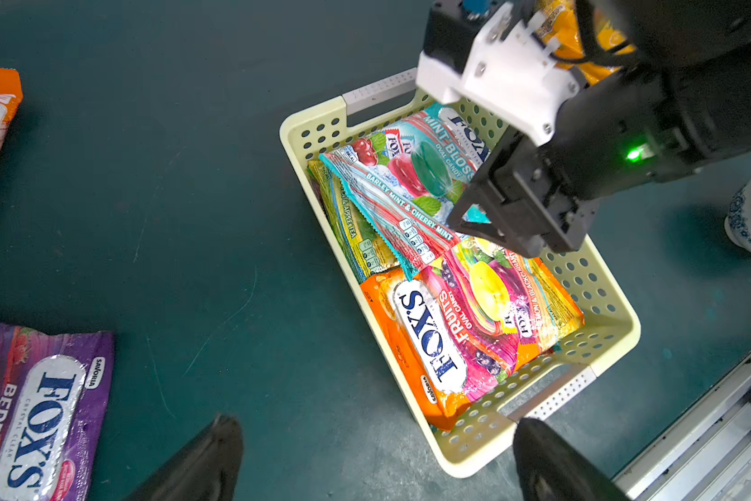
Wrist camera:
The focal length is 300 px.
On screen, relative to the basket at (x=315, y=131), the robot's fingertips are lower.
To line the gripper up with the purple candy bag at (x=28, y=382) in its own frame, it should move 26.5 cm left and 9.1 cm down.
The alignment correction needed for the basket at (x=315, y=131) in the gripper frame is 5.7 cm left and 6.4 cm up.
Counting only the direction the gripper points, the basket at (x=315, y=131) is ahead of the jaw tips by 23.2 cm.
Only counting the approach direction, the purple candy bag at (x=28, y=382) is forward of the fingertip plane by 10.5 cm.
